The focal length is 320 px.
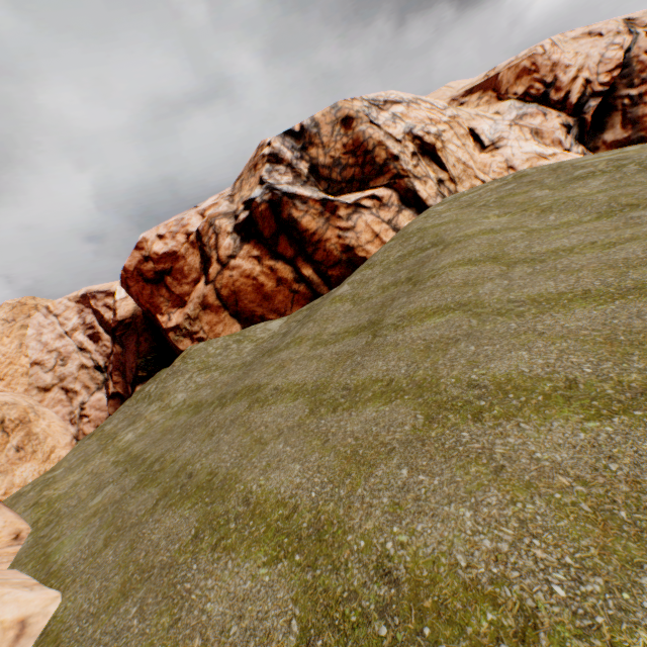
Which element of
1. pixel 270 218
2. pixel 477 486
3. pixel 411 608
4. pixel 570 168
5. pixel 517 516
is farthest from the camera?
pixel 270 218

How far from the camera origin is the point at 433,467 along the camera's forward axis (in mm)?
4109

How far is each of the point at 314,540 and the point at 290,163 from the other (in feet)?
85.9

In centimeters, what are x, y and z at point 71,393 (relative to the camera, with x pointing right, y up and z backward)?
(-3760, -1047, -4822)

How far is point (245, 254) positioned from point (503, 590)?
929 inches

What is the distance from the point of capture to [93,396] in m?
47.2

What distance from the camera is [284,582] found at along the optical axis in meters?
3.67

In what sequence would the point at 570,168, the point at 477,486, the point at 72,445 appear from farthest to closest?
the point at 72,445
the point at 570,168
the point at 477,486

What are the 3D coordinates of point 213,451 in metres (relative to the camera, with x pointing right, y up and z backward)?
(-2.78, -3.24, -8.20)

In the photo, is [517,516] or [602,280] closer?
[517,516]

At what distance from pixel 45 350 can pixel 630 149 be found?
69060 mm

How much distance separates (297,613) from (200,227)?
26.6 metres

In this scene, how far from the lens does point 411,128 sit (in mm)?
24469

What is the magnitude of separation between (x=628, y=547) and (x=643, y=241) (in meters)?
7.87

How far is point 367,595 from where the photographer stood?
309cm

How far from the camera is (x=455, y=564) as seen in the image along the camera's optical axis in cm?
293

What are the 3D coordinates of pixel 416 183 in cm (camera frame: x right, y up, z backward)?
(655, 991, -2291)

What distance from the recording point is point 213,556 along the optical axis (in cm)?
462

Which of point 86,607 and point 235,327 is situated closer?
point 86,607

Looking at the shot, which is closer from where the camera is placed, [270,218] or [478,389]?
[478,389]

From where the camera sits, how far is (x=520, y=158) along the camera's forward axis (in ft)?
93.5

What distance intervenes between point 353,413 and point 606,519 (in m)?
4.00

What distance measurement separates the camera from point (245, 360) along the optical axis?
60.3ft
